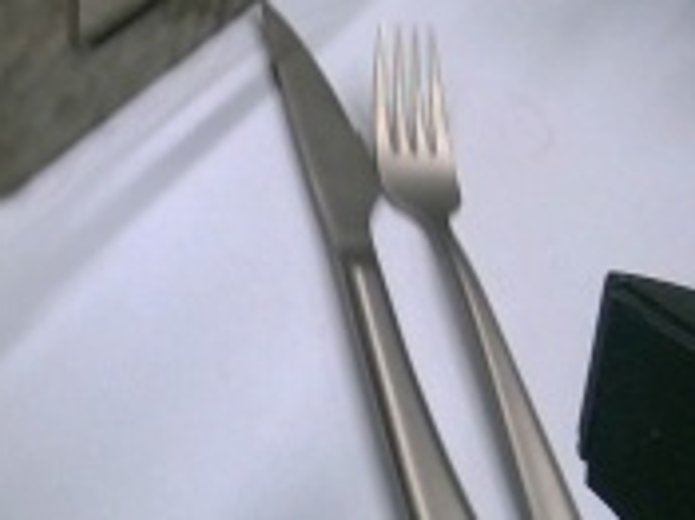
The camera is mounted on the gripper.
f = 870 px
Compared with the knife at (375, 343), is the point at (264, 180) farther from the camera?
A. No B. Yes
B. Yes
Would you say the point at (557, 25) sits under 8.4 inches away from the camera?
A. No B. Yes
A. No
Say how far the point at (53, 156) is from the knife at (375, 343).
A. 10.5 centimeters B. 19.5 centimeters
A. 10.5 centimeters
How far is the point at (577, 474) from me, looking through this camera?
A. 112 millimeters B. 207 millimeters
B. 207 millimeters
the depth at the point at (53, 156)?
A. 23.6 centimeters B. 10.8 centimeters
A. 23.6 centimeters
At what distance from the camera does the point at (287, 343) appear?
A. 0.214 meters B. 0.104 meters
A. 0.214 meters
